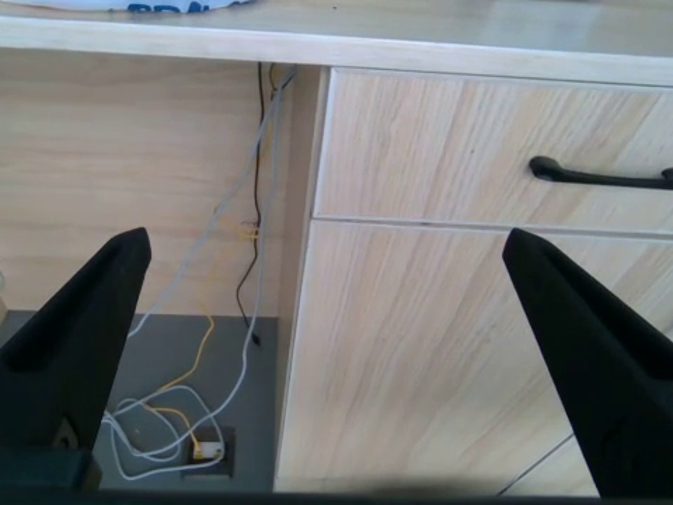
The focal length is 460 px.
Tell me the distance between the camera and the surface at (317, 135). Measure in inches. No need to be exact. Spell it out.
thirteen inches

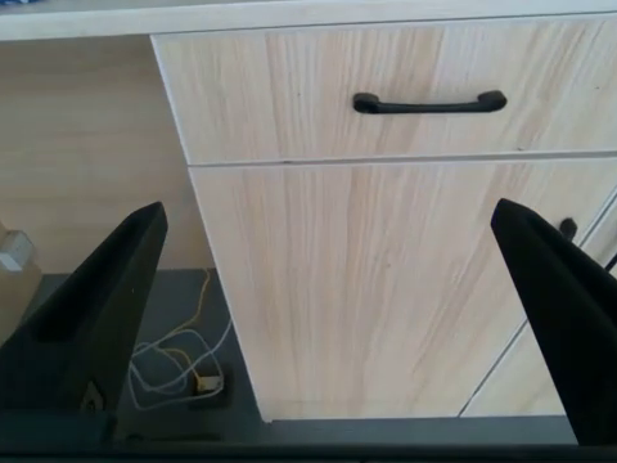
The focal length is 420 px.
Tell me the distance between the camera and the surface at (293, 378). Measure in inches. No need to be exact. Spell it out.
thirty inches

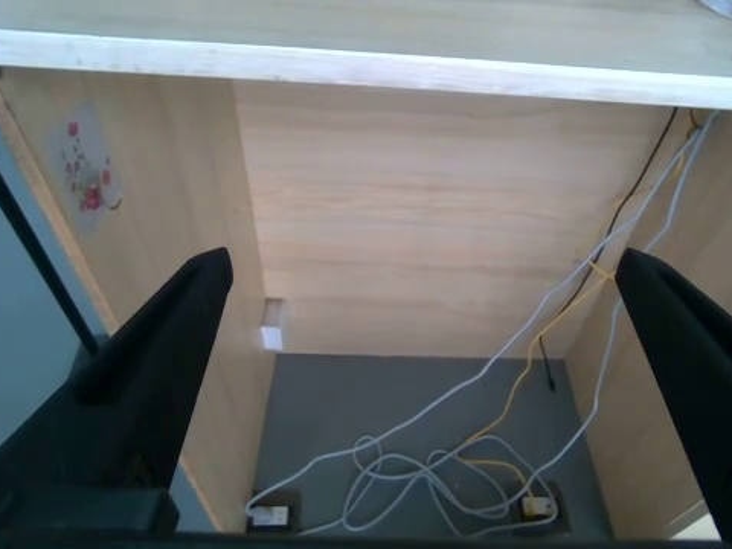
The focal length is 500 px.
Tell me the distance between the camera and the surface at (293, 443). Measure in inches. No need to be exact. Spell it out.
thirty-nine inches

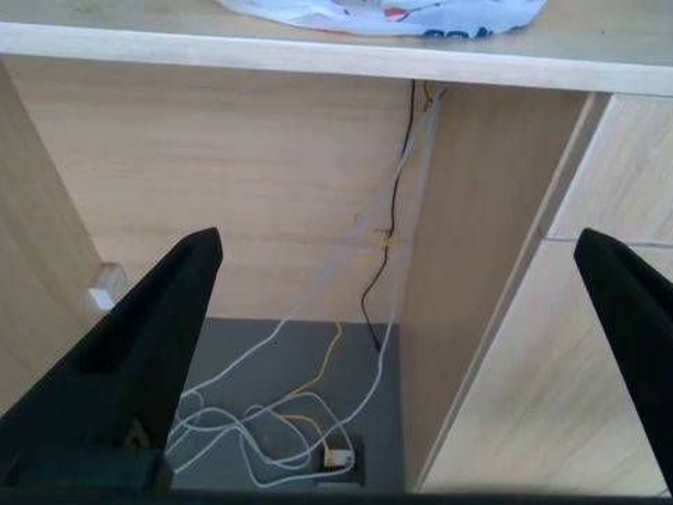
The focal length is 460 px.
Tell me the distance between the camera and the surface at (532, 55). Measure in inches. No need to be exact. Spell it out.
eleven inches

